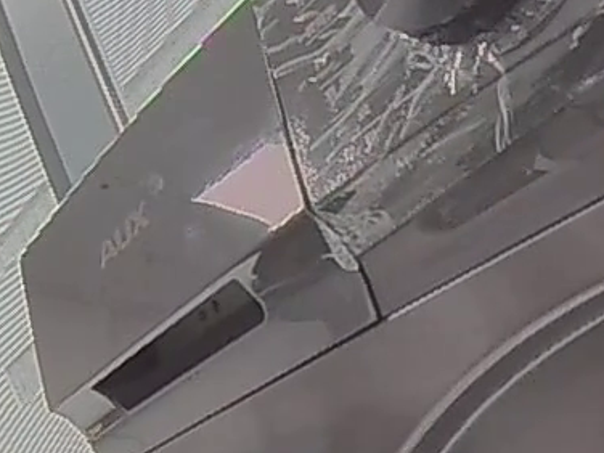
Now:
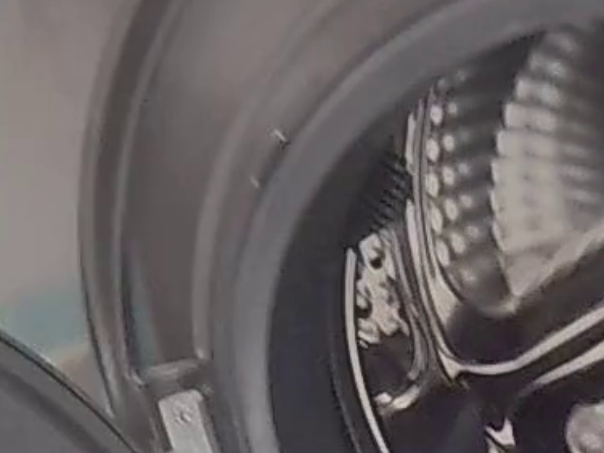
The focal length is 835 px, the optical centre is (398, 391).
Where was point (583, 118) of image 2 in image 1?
out of view
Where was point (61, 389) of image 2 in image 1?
out of view
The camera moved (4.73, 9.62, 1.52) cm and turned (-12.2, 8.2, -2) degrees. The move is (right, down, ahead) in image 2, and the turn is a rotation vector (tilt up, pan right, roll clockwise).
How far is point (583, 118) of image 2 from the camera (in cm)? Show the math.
In image 1: out of view, so can't triangulate
Depth ≈ 50.1 cm
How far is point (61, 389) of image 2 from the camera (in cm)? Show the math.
In image 1: out of view, so can't triangulate
Depth ≈ 32.4 cm
